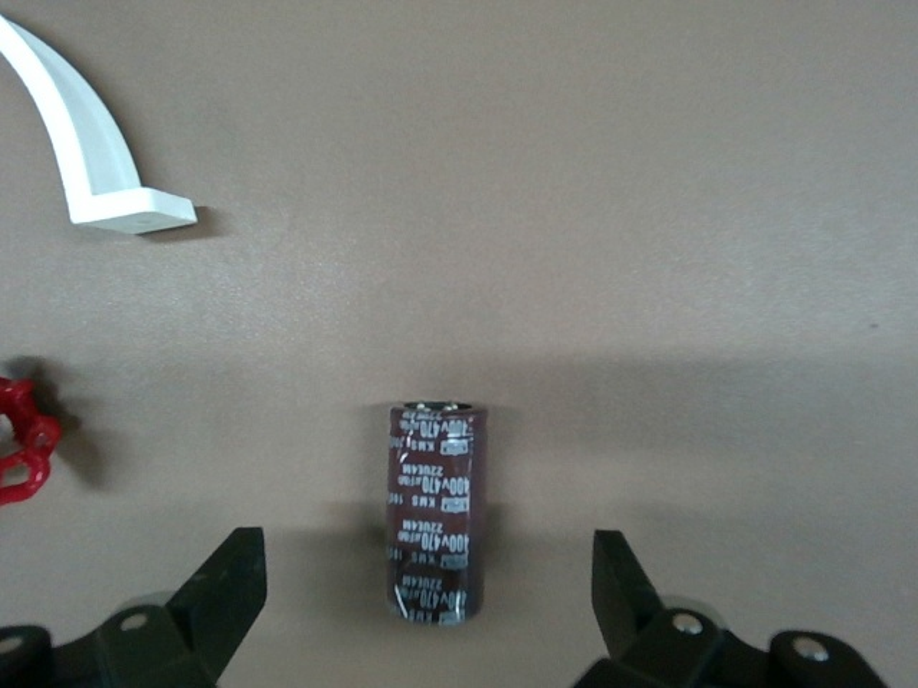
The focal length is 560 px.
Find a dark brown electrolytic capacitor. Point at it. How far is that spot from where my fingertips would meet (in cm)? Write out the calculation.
Where the fingertips would meet: pixel (428, 560), depth ~ 16.4 cm
Dark brown electrolytic capacitor: pixel (438, 510), depth ~ 15.7 cm
Ahead = object depth - fingertip depth = 15.7 - 16.4 = -0.7 cm
Right of the fingertips ~ 0.3 cm
Down from the fingertips ~ -1.7 cm
Distance = sqrt(ahead**2 + right**2 + down**2) = sqrt((-0.7)**2 + 0.3**2 + (-1.7)**2) = 1.9 cm
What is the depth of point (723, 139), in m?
0.183
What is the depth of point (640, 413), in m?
0.185
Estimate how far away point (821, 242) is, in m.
0.184
